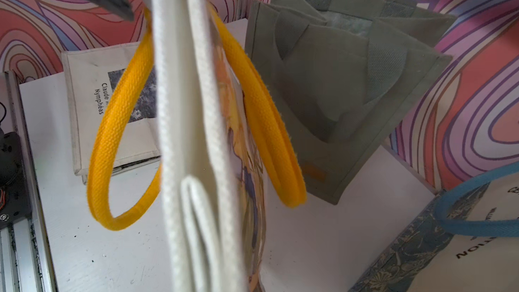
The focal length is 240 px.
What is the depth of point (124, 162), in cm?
48.4
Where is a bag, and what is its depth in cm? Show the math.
Location: (344, 67)
Edges: (253, 1), (400, 119)
Span in the image = sqrt((400 - 253)**2 + (119 - 1)**2) = 189 px
Physical span ~ 26.5 cm
Depth = focal length * physical span / span in the image = 240 * 26.5 / 189 = 33.7 cm
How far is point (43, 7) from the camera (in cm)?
57.2
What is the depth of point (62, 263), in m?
0.393
